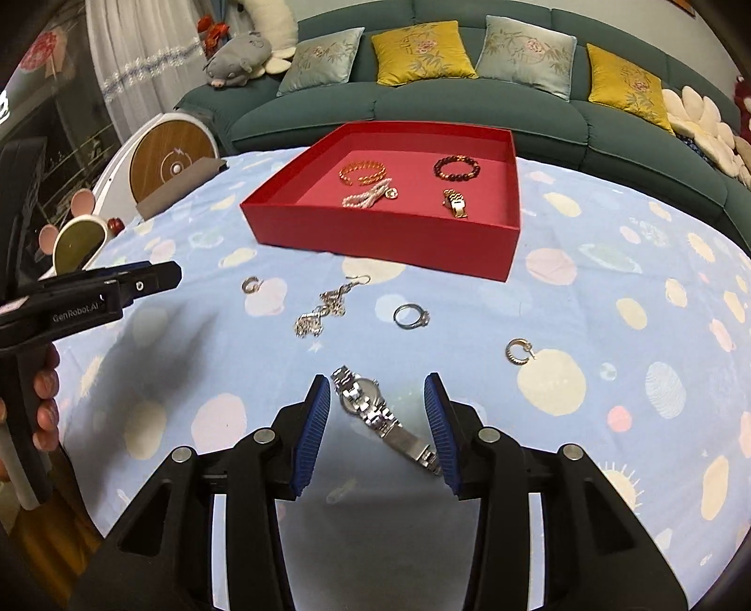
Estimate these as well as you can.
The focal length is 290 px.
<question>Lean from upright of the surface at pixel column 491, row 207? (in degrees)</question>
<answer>90</answer>
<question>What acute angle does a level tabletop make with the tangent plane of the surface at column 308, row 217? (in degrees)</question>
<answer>89</answer>
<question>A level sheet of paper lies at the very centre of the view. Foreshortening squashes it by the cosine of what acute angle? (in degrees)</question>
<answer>40</answer>
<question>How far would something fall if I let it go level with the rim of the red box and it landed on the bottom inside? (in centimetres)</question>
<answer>4.8</answer>
